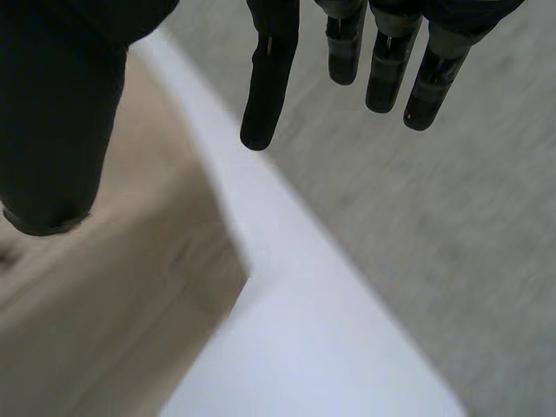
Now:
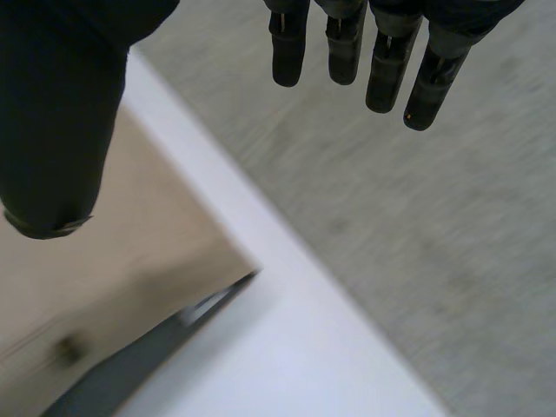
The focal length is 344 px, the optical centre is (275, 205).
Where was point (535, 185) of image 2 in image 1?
[521, 171]
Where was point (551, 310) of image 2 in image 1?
[525, 280]
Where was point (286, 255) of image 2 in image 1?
[298, 225]
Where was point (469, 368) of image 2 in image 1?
[452, 327]
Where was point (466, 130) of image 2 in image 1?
[465, 119]
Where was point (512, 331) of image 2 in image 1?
[491, 297]
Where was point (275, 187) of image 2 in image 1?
[290, 163]
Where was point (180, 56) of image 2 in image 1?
[205, 38]
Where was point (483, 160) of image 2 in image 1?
[477, 147]
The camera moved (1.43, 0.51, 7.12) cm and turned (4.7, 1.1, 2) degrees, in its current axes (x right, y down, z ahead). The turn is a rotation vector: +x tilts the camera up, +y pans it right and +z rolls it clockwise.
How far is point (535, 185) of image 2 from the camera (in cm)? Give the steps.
In image 1: (521, 171)
Lens distortion: small
With the camera's turn undone = (521, 171) rotated by (-4.7, -1.1, -2) degrees = (509, 191)
Disparity in x = 509 - 535 = -26 px
Pixels from centre = 509 - 275 = 234 px
Depth = (focal length · move right - pixels from centre · move ahead) / disparity = (344 · 1.43 - 234 · 7.12) / (-26) = (491.92 - 1666.08) / (-26) = -1174.16 / (-26) = 45.2 cm
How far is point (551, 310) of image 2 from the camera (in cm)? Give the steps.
In image 1: (525, 280)
Lens distortion: small
With the camera's turn undone = (525, 280) rotated by (-4.7, -1.1, -2) degrees = (523, 300)
Disparity in x = 523 - 551 = -28 px
Pixels from centre = 523 - 275 = 248 px
Depth = (focal length · move right - pixels from centre · move ahead) / disparity = (344 · 1.43 - 248 · 7.12) / (-28) = (491.92 - 1765.76) / (-28) = -1273.84 / (-28) = 45.5 cm
